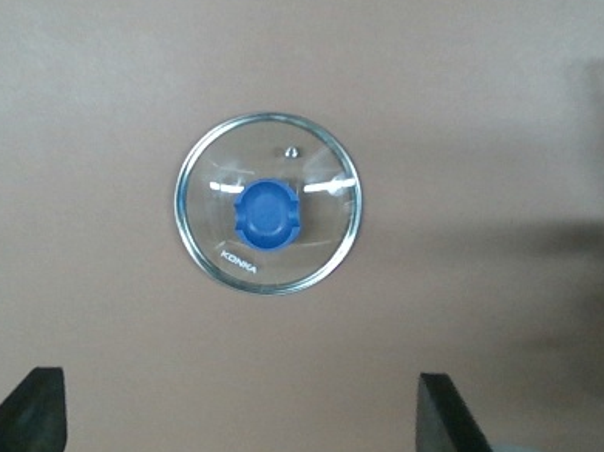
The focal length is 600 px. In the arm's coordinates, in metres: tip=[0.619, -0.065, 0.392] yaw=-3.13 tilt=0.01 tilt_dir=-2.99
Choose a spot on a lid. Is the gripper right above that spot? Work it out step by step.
Lid: pixel (271, 204)
Going straight down, the gripper lands at: (262, 220)
Error right in the picture ≈ 0.008 m
Error up in the picture ≈ 0.013 m
Picture right, in the arm's axes = (cos(yaw), sin(yaw)) = (cos(-3.13), sin(-3.13)) = (-1.000, -0.012)
Picture up, in the arm's axes = (-sin(yaw), cos(yaw)) = (0.012, -1.000)
Move = error right × picture right + error up × picture up = 0.008 × (-1.000, -0.012) + 0.013 × (0.012, -1.000) = (-0.008, -0.013) m
New position = tip + move = (0.619, -0.065) + (-0.008, -0.013) = (0.611, -0.078) m
Distance to move = √((-0.008)² + (-0.013)²) = 0.015 m
Lined up (within 0.02 m)? 0.015 < 0.02, so yes
